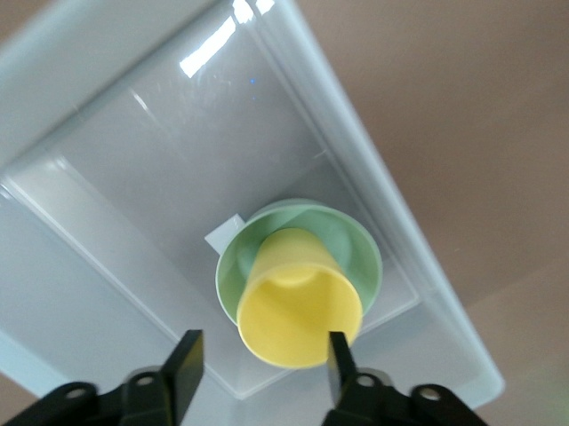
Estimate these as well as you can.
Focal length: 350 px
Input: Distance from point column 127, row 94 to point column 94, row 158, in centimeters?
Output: I'd say 5.4 centimeters.
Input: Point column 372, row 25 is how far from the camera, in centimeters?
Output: Estimated at 22.5 centimeters.
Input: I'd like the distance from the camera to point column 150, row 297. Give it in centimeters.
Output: It's 30.2 centimeters away.
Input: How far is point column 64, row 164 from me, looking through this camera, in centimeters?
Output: 25.0 centimeters.
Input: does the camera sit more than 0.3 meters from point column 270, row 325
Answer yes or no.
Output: no
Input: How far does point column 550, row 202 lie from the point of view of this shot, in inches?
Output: The camera is 11.4 inches from point column 550, row 202.
